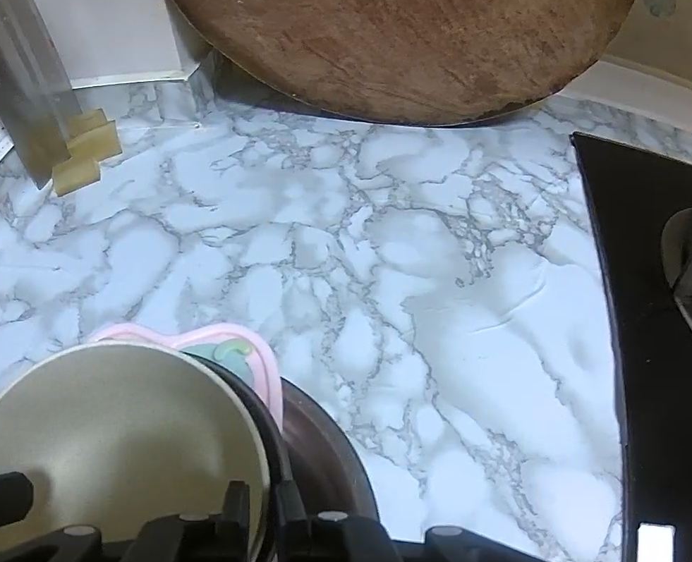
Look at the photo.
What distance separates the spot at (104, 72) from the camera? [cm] About 45.0 cm.
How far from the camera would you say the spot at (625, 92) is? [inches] Roughly 19.9 in.
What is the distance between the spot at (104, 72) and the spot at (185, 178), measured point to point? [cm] 15.6 cm or so.
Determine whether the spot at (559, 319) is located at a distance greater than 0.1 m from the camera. yes
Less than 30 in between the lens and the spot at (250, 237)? yes
